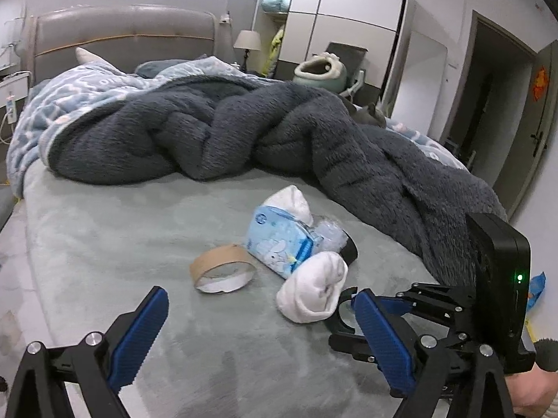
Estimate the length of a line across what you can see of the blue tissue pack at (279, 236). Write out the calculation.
True size ≈ 5.7 cm
Opposite edges: (261, 261), (294, 217)
Size in pixels = √((294 − 261)² + (261 − 217)²) = 55 px
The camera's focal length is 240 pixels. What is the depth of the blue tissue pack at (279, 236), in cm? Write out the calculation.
Distance = focal length × true size / size in pixels = 240 × 5.7 / 55 = 24.9 cm
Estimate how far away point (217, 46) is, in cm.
170.7
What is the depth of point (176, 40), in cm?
135.3
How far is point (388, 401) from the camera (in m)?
0.142
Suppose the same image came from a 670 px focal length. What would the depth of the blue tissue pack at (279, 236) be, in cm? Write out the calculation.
Distance = focal length × true size / size in pixels = 670 × 5.7 / 55 = 69.4 cm
